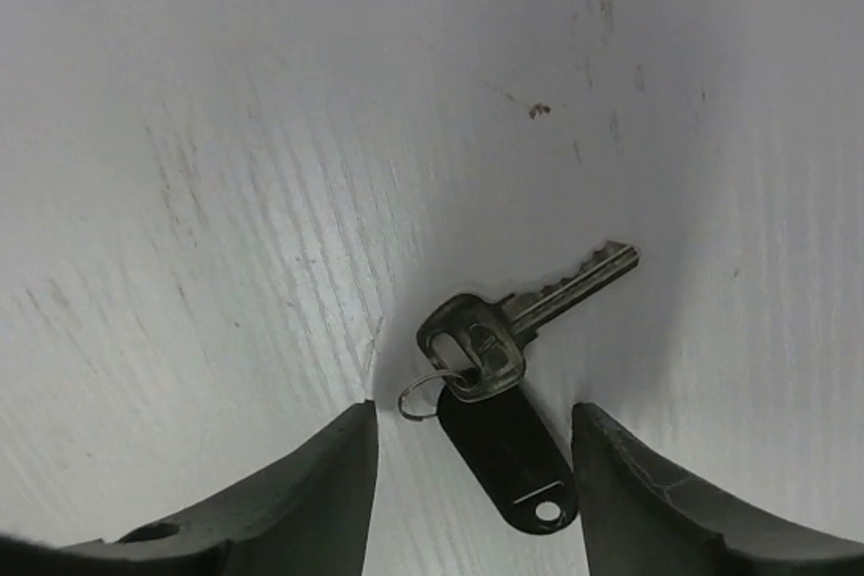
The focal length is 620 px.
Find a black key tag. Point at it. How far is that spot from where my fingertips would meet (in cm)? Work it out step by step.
Where the fingertips would meet: pixel (474, 415), depth ≈ 14.9 cm
Black key tag: pixel (501, 437), depth ≈ 15.1 cm
Ahead = object depth − fingertip depth = 15.1 − 14.9 = 0.2 cm
Right of the fingertips ≈ 0.7 cm
Down from the fingertips ≈ 0.6 cm
Distance = √(ahead² + right² + down²) = √(0.2² + 0.7² + 0.6²) = 0.9 cm
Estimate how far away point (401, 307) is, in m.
0.14
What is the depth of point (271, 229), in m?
0.14
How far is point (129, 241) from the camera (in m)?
0.14
